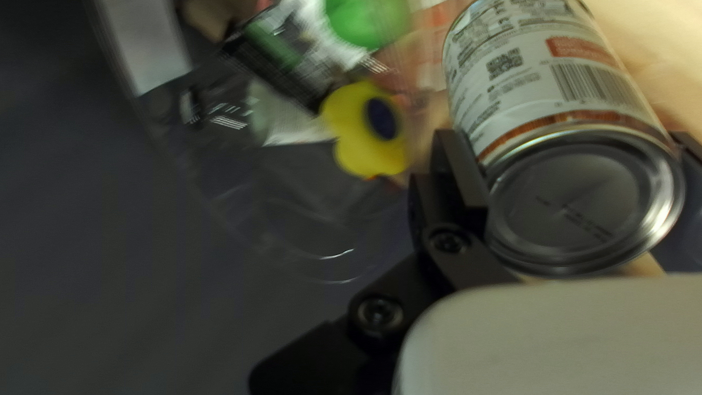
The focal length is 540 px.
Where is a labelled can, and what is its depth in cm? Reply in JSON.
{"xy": [558, 125], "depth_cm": 12.7}
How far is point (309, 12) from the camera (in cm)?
43.2
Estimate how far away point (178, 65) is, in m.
0.49
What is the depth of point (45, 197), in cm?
58.2
